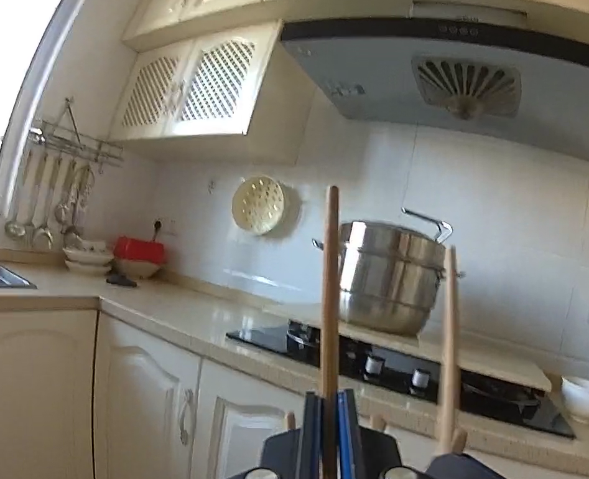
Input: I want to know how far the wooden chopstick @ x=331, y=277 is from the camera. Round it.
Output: roughly 16 centimetres
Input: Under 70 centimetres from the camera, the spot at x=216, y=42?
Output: nope
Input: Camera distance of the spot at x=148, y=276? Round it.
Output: roughly 154 centimetres
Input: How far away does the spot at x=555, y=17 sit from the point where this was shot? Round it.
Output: roughly 70 centimetres
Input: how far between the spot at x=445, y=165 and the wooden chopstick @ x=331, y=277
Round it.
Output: roughly 114 centimetres
